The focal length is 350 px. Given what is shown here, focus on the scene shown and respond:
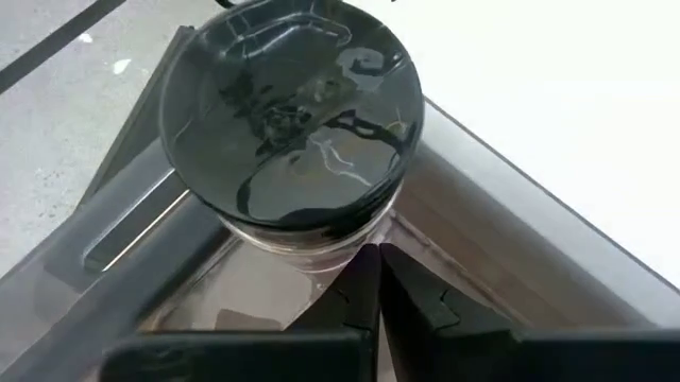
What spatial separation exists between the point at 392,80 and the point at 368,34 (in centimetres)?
1.3

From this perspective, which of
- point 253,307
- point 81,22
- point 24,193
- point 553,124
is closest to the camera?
point 253,307

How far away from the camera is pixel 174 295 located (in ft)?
0.47

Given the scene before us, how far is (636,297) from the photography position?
10.3cm

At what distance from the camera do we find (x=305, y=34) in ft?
0.26

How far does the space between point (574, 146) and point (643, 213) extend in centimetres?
4.4

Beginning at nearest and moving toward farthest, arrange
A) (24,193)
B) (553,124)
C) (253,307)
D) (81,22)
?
(253,307)
(553,124)
(24,193)
(81,22)

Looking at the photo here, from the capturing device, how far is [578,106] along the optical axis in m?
0.17

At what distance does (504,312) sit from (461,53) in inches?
5.13

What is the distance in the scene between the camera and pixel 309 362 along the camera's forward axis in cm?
3.5

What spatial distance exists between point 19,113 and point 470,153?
145.7 centimetres

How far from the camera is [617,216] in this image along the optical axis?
0.534ft

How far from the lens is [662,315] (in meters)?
0.10

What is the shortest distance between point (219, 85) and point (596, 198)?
0.18 metres

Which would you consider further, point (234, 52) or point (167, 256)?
point (167, 256)

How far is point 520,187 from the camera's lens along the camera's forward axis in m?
0.11

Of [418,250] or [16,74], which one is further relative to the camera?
[16,74]

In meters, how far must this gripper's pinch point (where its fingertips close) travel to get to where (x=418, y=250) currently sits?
0.06

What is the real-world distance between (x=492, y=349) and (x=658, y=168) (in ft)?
0.63

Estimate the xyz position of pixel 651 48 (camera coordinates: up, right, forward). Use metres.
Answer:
(0.077, 0.161, 0.178)

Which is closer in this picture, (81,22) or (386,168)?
(386,168)

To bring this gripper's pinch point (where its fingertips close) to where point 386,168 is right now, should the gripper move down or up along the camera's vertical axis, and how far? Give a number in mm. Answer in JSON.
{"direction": "up", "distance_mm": 24}

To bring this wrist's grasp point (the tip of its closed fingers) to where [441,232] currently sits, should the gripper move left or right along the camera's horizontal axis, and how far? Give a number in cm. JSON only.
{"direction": "right", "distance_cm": 3.3}

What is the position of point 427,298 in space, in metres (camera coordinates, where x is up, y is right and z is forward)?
(-0.021, 0.017, 0.068)

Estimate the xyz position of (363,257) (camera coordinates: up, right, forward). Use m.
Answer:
(-0.017, 0.006, 0.093)

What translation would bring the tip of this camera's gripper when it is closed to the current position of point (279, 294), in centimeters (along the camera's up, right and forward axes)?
(-2.5, -3.8, 4.3)

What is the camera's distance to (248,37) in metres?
0.08
